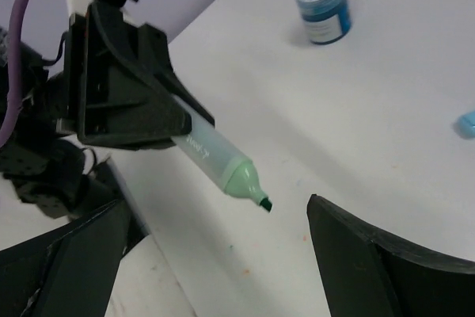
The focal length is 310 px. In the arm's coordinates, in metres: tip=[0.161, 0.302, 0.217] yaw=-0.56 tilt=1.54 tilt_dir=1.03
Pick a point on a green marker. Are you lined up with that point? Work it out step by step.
Green marker: at (233, 172)
Spot straight below the gripper: (319, 299)
Offset right in the picture ≈ 0.008 m (measured in the arm's xy plane; from this camera angle, the point appears left of the landing spot)
Offset up in the picture ≈ 0.017 m
Picture right, in the arm's axes = (cos(yaw), sin(yaw)) = (cos(-0.56), sin(-0.56)) = (0.847, -0.531)
Picture up, in the arm's axes = (-sin(yaw), cos(yaw)) = (0.531, 0.847)
Move = offset right · picture right + offset up · picture up = 0.008 · (0.847, -0.531) + 0.017 · (0.531, 0.847) = (0.016, 0.010) m
Goal = tip + move = (0.161, 0.302) + (0.016, 0.010) = (0.177, 0.312) m
Distance to move = √(0.016² + 0.010²) = 0.019 m
Lined up (within 0.02 m)? 0.019 < 0.02, so yes
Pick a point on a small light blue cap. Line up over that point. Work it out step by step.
Small light blue cap: at (469, 123)
Spot straight below the gripper: (319, 299)
Offset right in the picture ≈ 0.169 m
Offset up in the picture ≈ 0.128 m
Picture right, in the arm's axes = (cos(yaw), sin(yaw)) = (cos(-0.56), sin(-0.56)) = (0.847, -0.531)
Picture up, in the arm's axes = (-sin(yaw), cos(yaw)) = (0.531, 0.847)
Move = offset right · picture right + offset up · picture up = 0.169 · (0.847, -0.531) + 0.128 · (0.531, 0.847) = (0.211, 0.019) m
Goal = tip + move = (0.161, 0.302) + (0.211, 0.019) = (0.372, 0.321) m
Distance to move = √(0.211² + 0.019²) = 0.212 m
Lined up to begin with (within 0.02 m)? 0.212 ≥ 0.02, so no
